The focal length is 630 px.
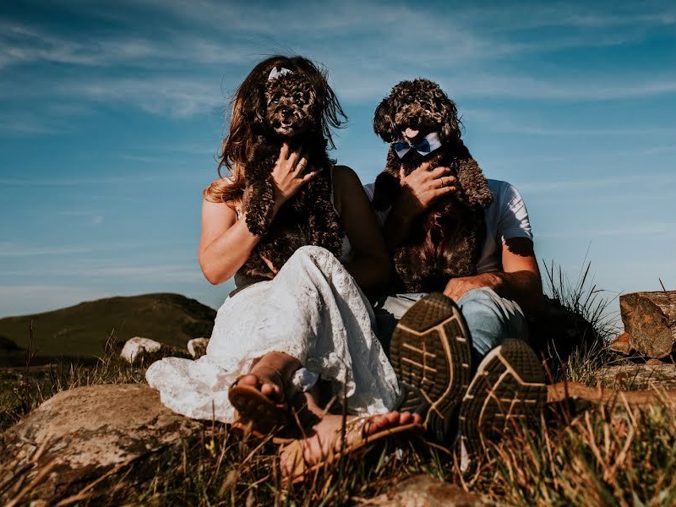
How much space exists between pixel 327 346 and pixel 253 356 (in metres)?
0.33

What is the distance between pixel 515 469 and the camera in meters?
2.13

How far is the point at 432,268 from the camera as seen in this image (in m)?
3.86

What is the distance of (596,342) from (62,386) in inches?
146

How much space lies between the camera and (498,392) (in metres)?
2.27

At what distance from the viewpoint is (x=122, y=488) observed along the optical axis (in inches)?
93.7

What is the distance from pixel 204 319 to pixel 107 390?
22.3ft

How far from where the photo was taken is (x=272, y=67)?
397cm

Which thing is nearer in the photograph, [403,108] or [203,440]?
[203,440]

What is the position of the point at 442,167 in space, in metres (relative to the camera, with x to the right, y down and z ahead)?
(0.64, -0.52, 3.85)

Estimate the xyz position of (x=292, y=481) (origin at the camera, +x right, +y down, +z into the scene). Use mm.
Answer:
(-159, 804, 2238)

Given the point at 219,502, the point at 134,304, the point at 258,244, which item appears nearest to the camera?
the point at 219,502

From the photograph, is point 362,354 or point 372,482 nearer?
point 372,482

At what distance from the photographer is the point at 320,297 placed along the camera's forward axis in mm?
2736

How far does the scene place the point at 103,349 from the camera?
552 centimetres

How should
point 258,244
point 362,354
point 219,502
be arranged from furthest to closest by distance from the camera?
point 258,244, point 362,354, point 219,502

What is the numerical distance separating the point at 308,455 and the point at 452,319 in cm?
71

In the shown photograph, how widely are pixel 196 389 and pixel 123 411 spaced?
0.38m

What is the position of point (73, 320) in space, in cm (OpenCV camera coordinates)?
(-395, 100, 952)

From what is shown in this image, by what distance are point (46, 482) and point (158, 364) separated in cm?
73

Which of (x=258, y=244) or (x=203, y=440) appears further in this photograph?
(x=258, y=244)

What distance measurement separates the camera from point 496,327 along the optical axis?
111 inches

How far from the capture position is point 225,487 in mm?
2109
